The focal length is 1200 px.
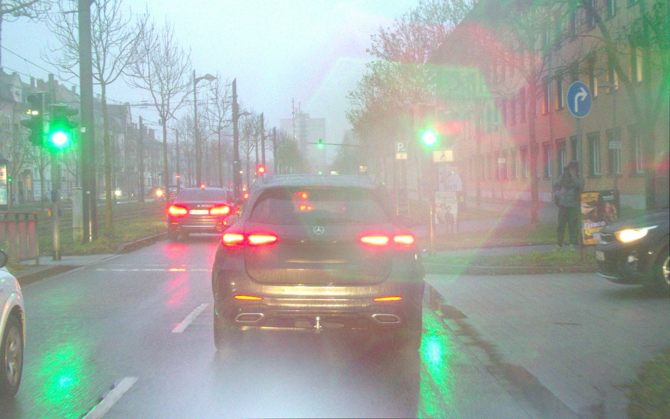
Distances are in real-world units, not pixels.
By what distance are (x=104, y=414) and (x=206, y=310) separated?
72.7 inches

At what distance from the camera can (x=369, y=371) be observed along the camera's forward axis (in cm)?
963

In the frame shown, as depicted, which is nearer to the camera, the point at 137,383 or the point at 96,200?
the point at 137,383

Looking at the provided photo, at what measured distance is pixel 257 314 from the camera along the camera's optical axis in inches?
379

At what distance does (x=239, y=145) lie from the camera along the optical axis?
9.69 meters

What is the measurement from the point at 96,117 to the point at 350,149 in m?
19.7

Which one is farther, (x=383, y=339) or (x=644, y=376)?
(x=383, y=339)

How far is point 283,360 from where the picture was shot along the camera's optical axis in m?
9.58

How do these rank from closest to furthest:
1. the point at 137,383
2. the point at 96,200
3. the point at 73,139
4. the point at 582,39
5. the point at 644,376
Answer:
the point at 644,376, the point at 137,383, the point at 582,39, the point at 73,139, the point at 96,200

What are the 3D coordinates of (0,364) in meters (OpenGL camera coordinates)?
(-2.19, -1.04, -7.89)

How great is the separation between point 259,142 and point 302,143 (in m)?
0.39

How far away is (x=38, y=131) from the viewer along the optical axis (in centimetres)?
2431

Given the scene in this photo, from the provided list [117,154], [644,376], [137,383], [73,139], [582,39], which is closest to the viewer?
[644,376]

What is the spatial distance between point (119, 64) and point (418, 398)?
2498 cm

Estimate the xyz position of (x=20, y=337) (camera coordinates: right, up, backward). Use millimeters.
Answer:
(-2062, -863, -7881)

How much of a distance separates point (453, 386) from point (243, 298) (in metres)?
1.83

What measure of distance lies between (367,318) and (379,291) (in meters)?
0.23

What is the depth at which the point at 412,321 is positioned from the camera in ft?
31.5

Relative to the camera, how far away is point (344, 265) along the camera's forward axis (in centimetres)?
972

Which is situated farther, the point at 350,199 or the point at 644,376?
the point at 350,199

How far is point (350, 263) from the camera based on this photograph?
9.67 meters

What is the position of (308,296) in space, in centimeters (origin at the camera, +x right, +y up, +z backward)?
(-20, -74, -965)

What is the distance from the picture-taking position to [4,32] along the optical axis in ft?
71.3
